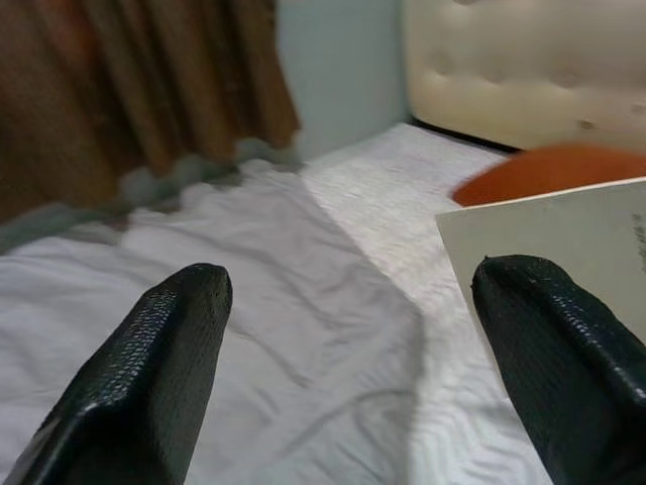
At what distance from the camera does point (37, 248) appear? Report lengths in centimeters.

87.3

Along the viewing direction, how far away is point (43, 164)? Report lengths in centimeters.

77.4

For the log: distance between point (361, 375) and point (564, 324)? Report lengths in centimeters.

38.5

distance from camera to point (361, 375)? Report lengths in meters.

0.432

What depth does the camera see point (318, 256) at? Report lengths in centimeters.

70.0

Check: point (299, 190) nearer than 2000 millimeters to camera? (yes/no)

yes

